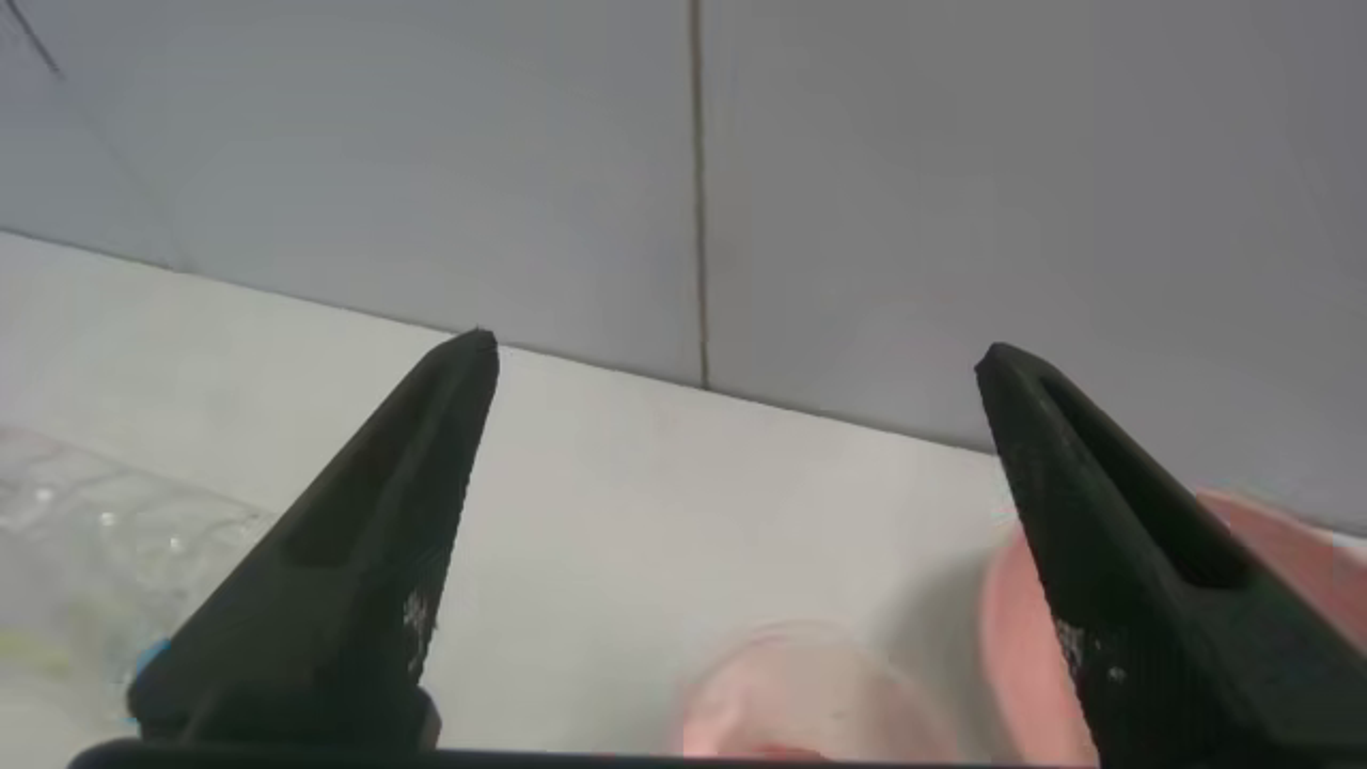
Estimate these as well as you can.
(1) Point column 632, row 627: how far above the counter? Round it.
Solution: About 0cm
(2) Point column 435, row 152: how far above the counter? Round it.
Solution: About 13cm
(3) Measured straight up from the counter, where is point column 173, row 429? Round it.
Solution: About 0cm
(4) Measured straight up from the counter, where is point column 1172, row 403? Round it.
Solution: About 6cm
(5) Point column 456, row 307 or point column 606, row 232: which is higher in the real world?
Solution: Point column 606, row 232
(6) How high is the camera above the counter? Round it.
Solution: About 29cm
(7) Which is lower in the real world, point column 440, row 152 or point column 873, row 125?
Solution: Point column 440, row 152
